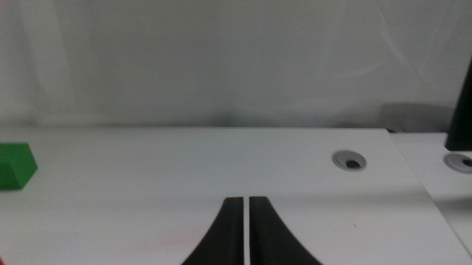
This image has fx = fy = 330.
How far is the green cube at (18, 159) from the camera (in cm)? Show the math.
Actual size ≈ 6.8 cm
Opposite edges: (18, 143), (18, 188)
Size in pixels = 188 − 143 = 45 px
Depth = focal length × actual size / size in pixels = 330 × 6.8 / 45 = 49.9 cm
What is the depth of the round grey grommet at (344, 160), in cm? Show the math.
Actual size ≈ 5.7 cm
Opposite edges: (332, 160), (366, 160)
Size in pixels = 366 − 332 = 34 px
Depth = focal length × actual size / size in pixels = 330 × 5.7 / 34 = 55.3 cm
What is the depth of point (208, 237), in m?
0.09
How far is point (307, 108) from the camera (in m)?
0.68
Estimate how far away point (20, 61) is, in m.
0.58
